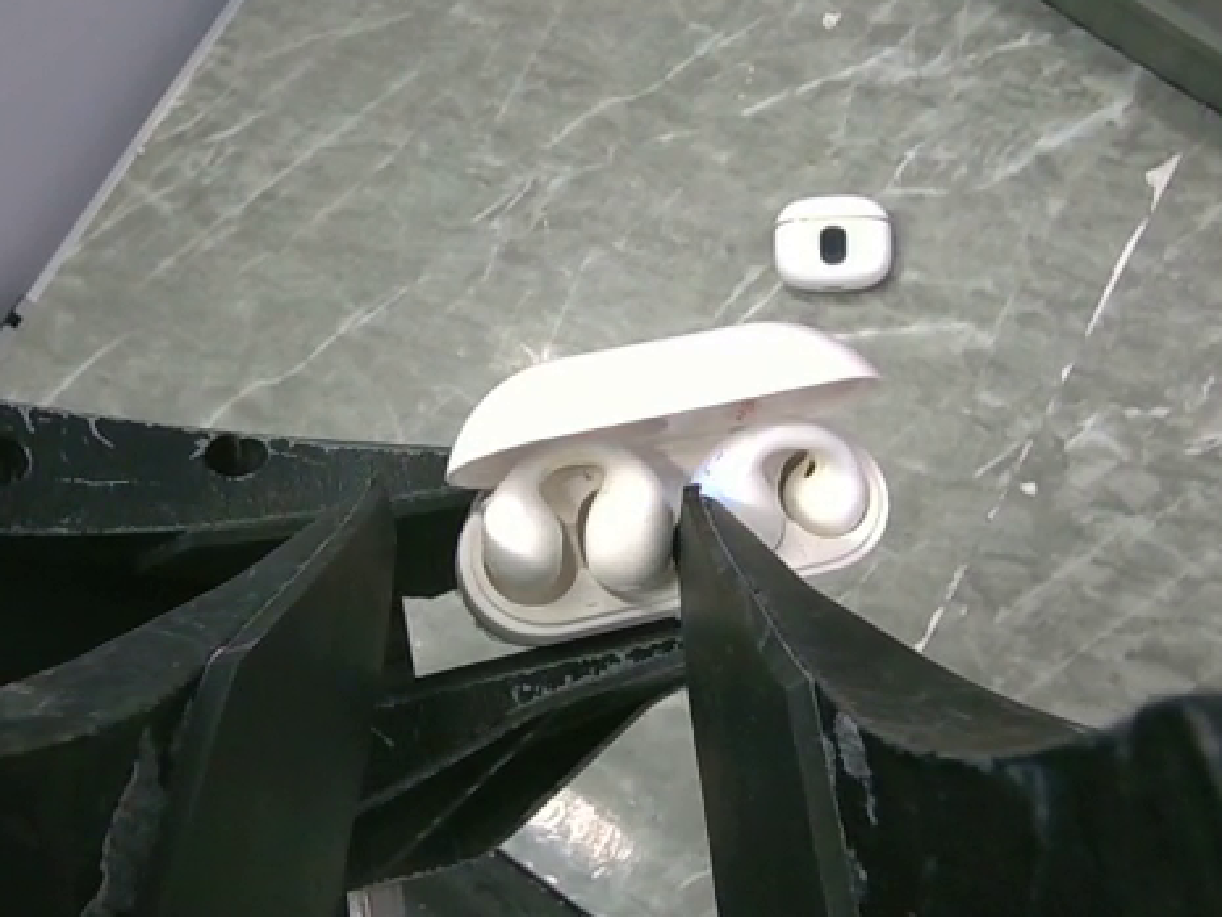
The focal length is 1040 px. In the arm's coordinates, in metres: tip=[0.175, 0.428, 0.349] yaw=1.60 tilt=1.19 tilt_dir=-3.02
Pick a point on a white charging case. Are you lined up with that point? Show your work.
White charging case: at (666, 398)
Where the gripper would land if it went straight down: (530, 520)
Error right in the image ≈ 0.021 m
Error up in the image ≈ 0.014 m
Image right, in the arm's axes = (cos(yaw), sin(yaw)) = (cos(1.60), sin(1.60)) = (-0.029, 1.000)
Image up, in the arm's axes = (-sin(yaw), cos(yaw)) = (-1.000, -0.029)
Move = error right × image right + error up × image up = 0.021 × (-0.029, 1.000) + 0.014 × (-1.000, -0.029) = (-0.015, 0.021) m
Target = tip + move = (0.175, 0.428) + (-0.015, 0.021) = (0.160, 0.449) m
Length of the move = √((-0.015)² + 0.021²) = 0.026 m
Lined up (within 0.02 m)? 0.026 ≥ 0.02, so no
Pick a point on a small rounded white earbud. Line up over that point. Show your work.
Small rounded white earbud: at (823, 490)
Where the gripper would land if it went straight down: (530, 520)
Error right in the image ≈ 0.042 m
Error up in the image ≈ 0.005 m
Image right, in the arm's axes = (cos(yaw), sin(yaw)) = (cos(1.60), sin(1.60)) = (-0.029, 1.000)
Image up, in the arm's axes = (-sin(yaw), cos(yaw)) = (-1.000, -0.029)
Move = error right × image right + error up × image up = 0.042 × (-0.029, 1.000) + 0.005 × (-1.000, -0.029) = (-0.006, 0.042) m
Target = tip + move = (0.175, 0.428) + (-0.006, 0.042) = (0.169, 0.470) m
Length of the move = √((-0.006)² + 0.042²) = 0.042 m
Already lined up (within 0.02 m)? 0.042 ≥ 0.02, so no
